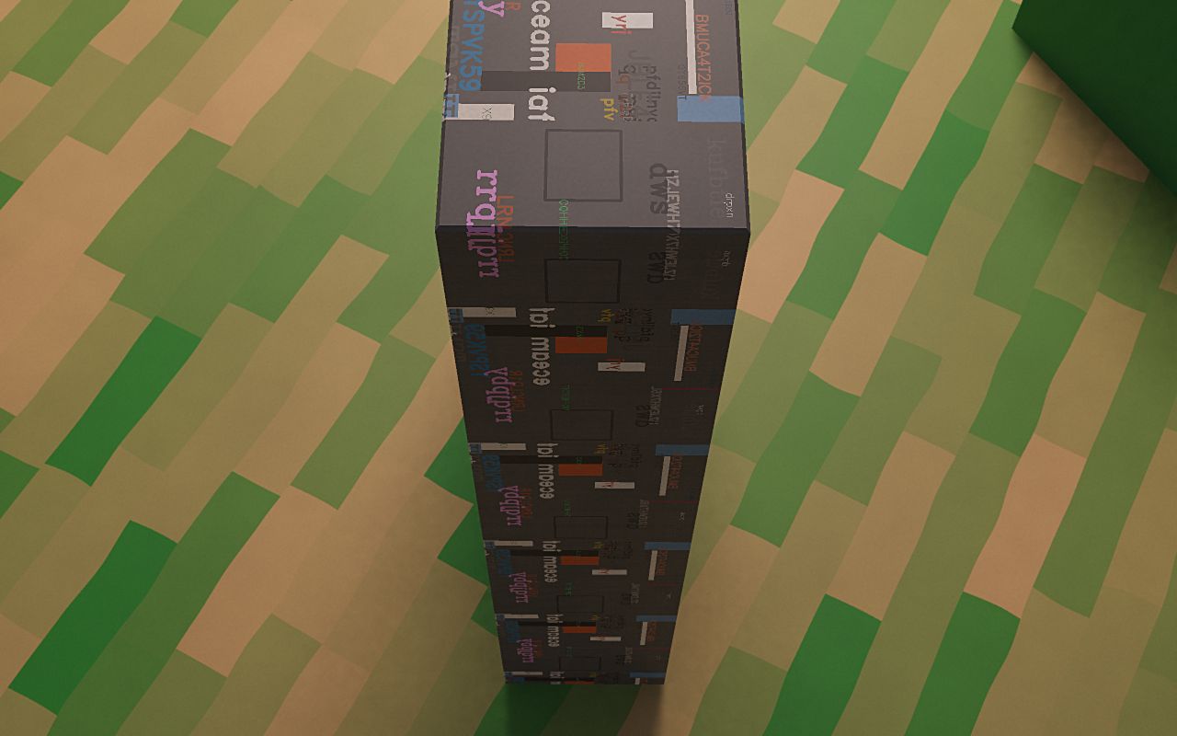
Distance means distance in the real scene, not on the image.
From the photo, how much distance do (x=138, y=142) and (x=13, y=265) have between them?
7.4cm

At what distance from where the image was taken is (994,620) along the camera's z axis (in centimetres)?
52.3

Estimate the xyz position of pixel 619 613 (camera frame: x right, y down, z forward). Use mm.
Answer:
(9, 74, 441)

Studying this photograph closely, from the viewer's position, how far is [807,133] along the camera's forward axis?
0.623 meters

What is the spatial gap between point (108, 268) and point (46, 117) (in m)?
0.084

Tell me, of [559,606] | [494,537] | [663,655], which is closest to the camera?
[494,537]

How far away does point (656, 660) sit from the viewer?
0.484m

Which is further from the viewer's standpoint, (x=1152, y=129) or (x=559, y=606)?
(x=1152, y=129)

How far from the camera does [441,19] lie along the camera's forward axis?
2.136ft

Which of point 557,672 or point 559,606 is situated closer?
point 559,606

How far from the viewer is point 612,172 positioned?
261 mm

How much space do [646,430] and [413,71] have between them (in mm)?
353

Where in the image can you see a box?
[590,308]

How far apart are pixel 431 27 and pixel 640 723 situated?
0.322 metres

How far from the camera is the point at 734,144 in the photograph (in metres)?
0.264

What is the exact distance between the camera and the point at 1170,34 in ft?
1.860

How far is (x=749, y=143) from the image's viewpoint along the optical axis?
62.1 centimetres

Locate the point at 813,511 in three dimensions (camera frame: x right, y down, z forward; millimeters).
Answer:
(84, 53, 542)
